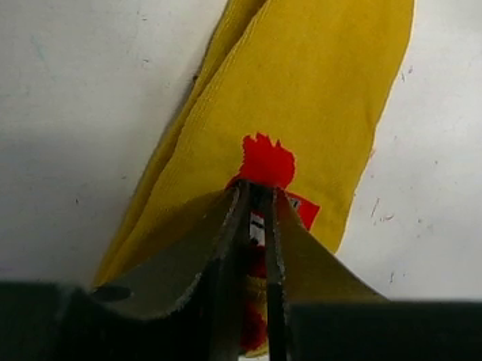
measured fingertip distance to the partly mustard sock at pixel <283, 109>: 26 millimetres
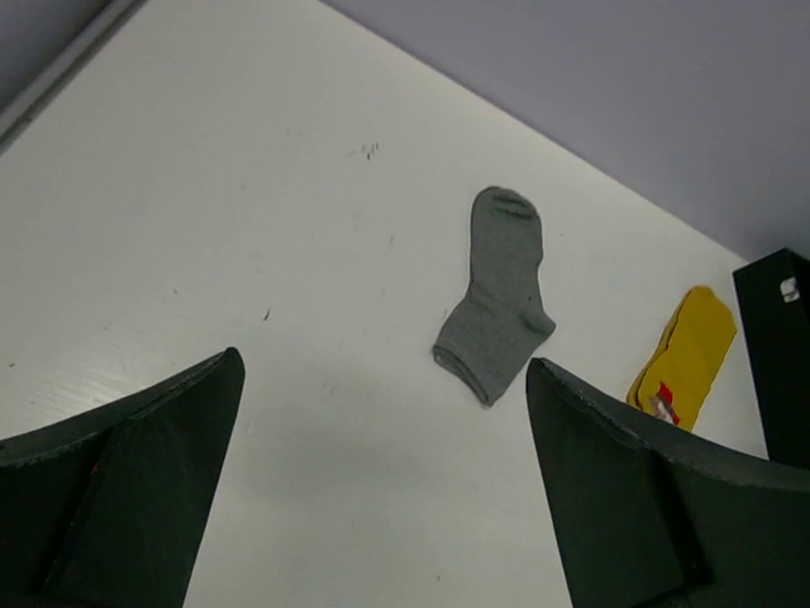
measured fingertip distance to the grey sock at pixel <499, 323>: 348 millimetres
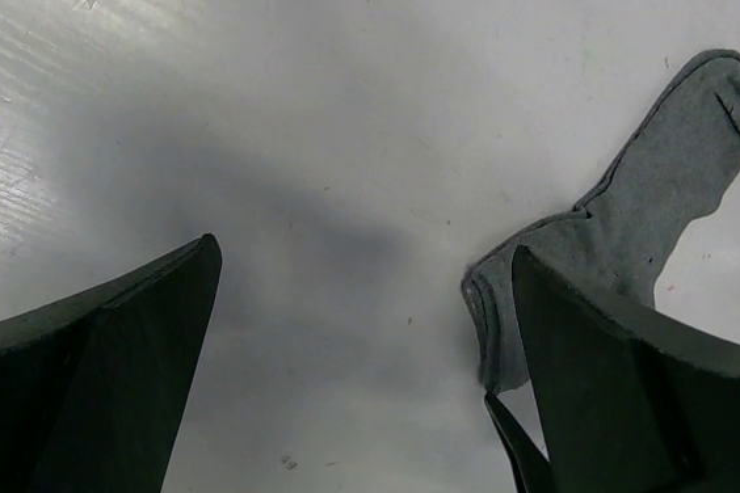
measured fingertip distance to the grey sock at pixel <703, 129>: 247 millimetres
